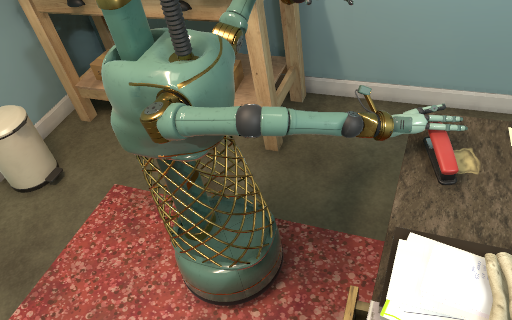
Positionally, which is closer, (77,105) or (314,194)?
(314,194)

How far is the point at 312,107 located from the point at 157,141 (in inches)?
59.25

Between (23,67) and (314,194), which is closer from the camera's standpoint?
(314,194)

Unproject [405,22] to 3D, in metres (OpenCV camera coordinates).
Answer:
(0.680, -0.625, 2.058)

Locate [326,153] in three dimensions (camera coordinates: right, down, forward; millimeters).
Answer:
(335, -31, 2152)

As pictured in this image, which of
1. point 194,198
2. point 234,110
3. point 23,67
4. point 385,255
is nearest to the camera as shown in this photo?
point 385,255

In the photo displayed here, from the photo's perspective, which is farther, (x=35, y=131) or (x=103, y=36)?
(x=103, y=36)

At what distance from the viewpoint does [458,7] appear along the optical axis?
192.8 centimetres

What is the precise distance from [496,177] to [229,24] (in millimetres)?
779

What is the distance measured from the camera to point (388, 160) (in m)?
2.061

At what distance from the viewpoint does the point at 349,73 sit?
7.724 feet

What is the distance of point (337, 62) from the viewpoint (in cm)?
233.5

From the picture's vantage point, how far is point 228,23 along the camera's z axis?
4.150ft

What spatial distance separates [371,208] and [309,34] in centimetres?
95.0

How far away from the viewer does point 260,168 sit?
2144 millimetres

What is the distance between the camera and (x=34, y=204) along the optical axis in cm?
219.3

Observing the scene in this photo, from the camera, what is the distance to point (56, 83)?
2.609 metres

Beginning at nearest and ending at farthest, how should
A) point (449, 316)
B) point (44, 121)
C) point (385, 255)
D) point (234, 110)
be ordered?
point (449, 316) < point (385, 255) < point (234, 110) < point (44, 121)

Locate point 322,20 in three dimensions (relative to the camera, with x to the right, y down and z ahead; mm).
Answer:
(324, -679, 2202)

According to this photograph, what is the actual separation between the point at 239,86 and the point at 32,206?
1.158 metres

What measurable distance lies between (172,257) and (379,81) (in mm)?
1348

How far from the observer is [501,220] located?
86.0 centimetres

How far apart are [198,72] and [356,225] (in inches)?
41.12
